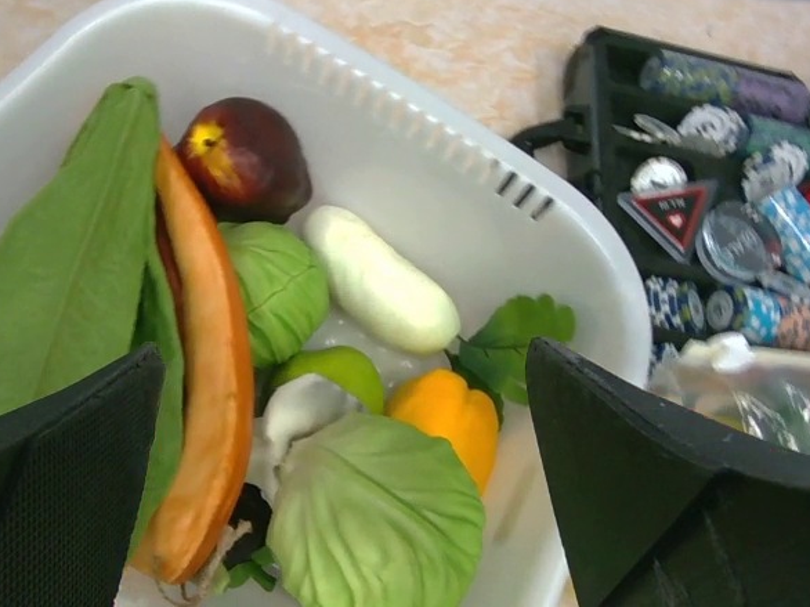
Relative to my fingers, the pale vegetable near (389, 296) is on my right.
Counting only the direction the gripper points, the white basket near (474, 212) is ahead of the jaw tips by 17.6 cm.
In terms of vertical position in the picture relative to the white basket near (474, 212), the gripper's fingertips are further down.
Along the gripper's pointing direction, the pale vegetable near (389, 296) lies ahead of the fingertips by 15.5 cm.
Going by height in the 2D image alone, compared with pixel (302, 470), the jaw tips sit higher.
